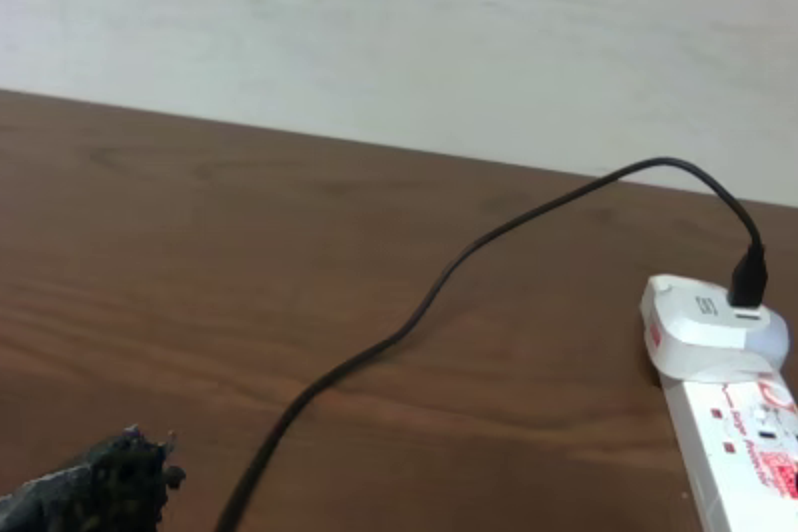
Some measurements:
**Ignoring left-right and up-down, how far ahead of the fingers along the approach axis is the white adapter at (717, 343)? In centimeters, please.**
Approximately 20.6 centimetres

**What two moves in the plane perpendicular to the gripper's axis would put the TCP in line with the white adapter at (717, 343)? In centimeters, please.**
Right 12.3 centimetres, down 10.7 centimetres

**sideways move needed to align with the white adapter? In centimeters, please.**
Right 12.3 centimetres

